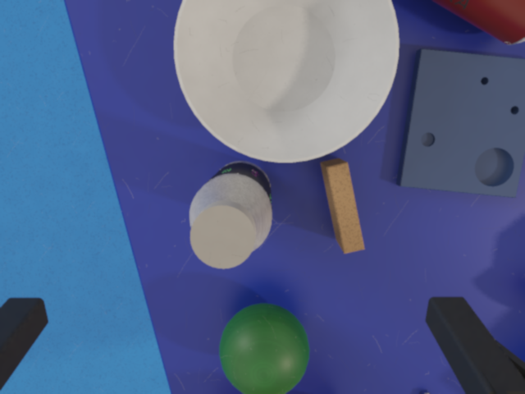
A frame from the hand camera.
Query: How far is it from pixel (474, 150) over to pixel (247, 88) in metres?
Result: 0.173
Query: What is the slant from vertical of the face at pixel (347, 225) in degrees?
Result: 90
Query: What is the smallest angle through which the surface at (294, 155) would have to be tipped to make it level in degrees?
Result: 58
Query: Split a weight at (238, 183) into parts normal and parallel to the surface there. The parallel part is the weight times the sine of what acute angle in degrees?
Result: 70
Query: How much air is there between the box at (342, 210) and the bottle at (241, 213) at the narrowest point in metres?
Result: 0.041
